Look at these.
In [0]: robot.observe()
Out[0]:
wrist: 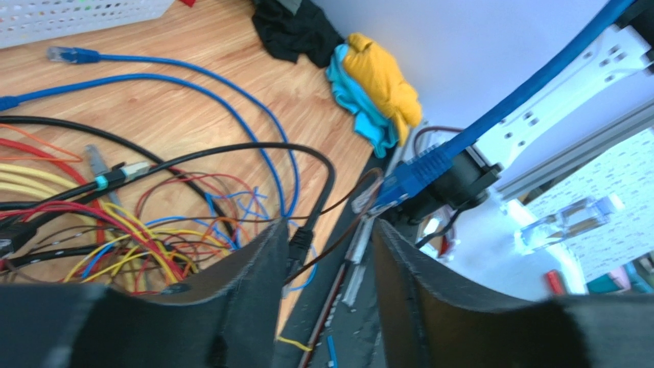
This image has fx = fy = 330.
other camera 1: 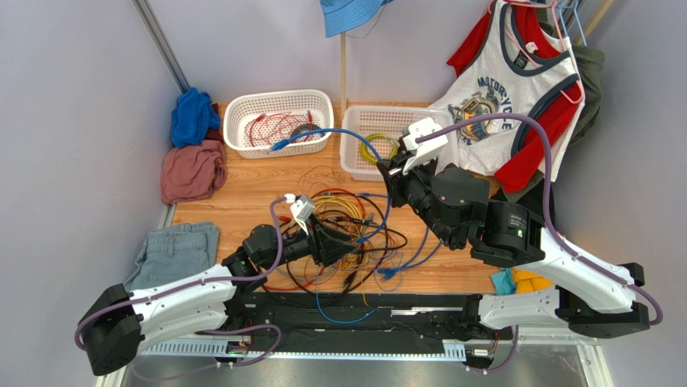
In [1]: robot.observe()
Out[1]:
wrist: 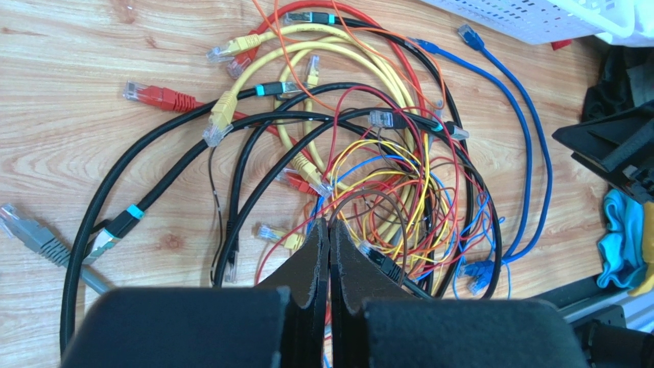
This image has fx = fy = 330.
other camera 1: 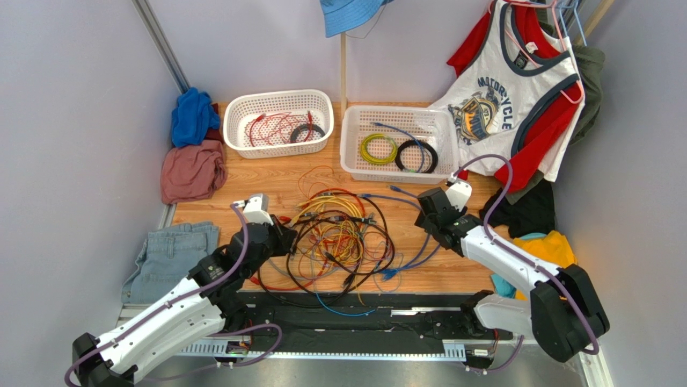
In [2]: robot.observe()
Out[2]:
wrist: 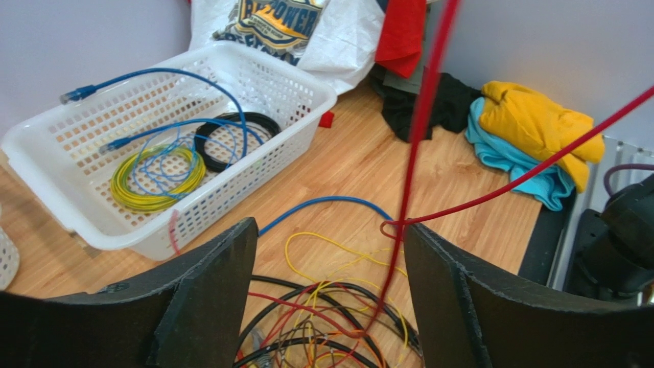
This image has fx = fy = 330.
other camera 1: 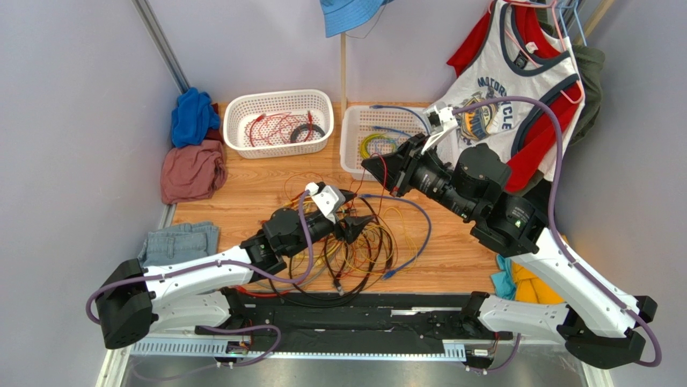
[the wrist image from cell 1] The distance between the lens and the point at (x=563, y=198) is 47.2 cm.
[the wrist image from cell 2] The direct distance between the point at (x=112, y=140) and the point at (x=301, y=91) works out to 28.4 cm.
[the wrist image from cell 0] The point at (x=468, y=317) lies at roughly 4.8 cm from the camera.
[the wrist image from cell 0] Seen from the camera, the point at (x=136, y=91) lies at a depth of 35.2 cm.
